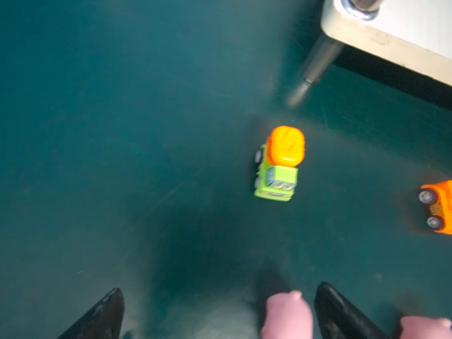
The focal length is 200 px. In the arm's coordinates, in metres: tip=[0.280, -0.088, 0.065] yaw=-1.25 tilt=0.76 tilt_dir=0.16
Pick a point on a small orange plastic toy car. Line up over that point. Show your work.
Small orange plastic toy car: pixel (445, 219)
Where the gripper would land: (205, 276)
Offset right in the image ≈ 0.209 m
Offset up in the image ≈ 0.038 m
Image right, in the arm's axes = (cos(yaw), sin(yaw)) = (cos(-1.25), sin(-1.25)) = (0.315, -0.949)
Image up, in the arm's axes = (-sin(yaw), cos(yaw)) = (0.949, 0.315)
Move = offset right × image right + offset up × image up = 0.209 × (0.315, -0.949) + 0.038 × (0.949, 0.315) = (0.102, -0.186) m
Target = tip + move = (0.280, -0.088) + (0.102, -0.186) = (0.382, -0.274) m
Distance to move = √(0.102² + (-0.186)²) = 0.212 m
Lined up already (within 0.02 m)? 0.212 ≥ 0.02, so no
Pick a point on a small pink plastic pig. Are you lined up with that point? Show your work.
Small pink plastic pig: pixel (289, 318)
Where the gripper would land: (205, 276)
Offset right in the image ≈ 0.053 m
Offset up in the image ≈ -0.023 m
Image right, in the arm's axes = (cos(yaw), sin(yaw)) = (cos(-1.25), sin(-1.25)) = (0.315, -0.949)
Image up, in the arm's axes = (-sin(yaw), cos(yaw)) = (0.949, 0.315)
Move = offset right × image right + offset up × image up = 0.053 × (0.315, -0.949) + (-0.023) × (0.949, 0.315) = (-0.005, -0.058) m
Target = tip + move = (0.280, -0.088) + (-0.005, -0.058) = (0.275, -0.146) m
Distance to move = √((-0.005)² + (-0.058)²) = 0.058 m
Lined up (within 0.02 m)? 0.058 ≥ 0.02, so no
